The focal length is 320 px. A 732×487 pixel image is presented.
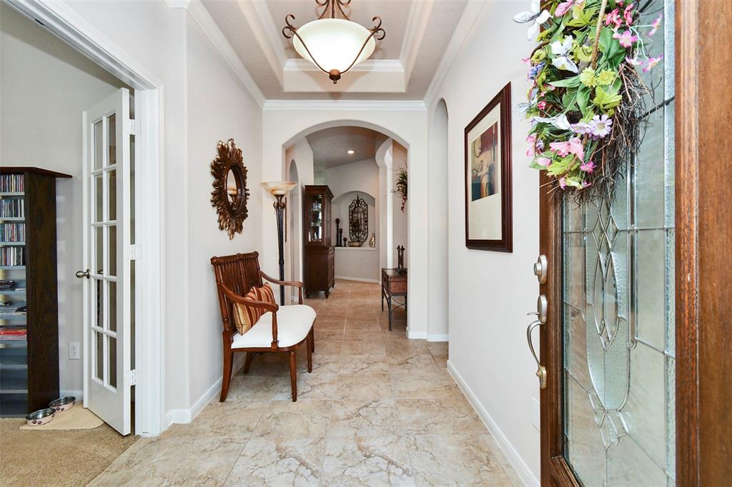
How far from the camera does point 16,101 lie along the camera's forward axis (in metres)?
2.22

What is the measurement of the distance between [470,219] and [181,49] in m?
2.23

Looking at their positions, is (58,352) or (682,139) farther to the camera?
(58,352)

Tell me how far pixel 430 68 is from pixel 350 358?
2842 millimetres

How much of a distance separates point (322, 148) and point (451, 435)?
6641mm

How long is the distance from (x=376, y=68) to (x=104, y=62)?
240cm

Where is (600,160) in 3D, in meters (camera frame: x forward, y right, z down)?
(0.71, 0.53, -0.19)

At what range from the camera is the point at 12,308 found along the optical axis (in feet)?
7.14

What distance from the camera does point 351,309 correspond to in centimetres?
530

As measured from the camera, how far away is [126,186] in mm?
1869

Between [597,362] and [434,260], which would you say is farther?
[434,260]

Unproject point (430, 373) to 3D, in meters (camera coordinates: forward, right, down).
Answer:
(2.74, 0.56, 1.13)

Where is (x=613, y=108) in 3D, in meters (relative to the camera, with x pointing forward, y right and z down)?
(0.62, 0.49, -0.27)

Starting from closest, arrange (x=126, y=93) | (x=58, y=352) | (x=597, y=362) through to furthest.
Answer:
(x=597, y=362), (x=126, y=93), (x=58, y=352)

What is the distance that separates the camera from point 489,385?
6.37ft

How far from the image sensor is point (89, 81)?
2.26 m

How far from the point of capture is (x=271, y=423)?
6.72ft

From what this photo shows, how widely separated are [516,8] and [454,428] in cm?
236

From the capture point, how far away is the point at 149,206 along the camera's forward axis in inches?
75.7

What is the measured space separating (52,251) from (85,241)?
0.36 meters

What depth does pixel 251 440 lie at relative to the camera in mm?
1867

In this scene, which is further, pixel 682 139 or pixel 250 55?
pixel 250 55

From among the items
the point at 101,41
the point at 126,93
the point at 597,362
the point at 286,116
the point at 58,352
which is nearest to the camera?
the point at 597,362
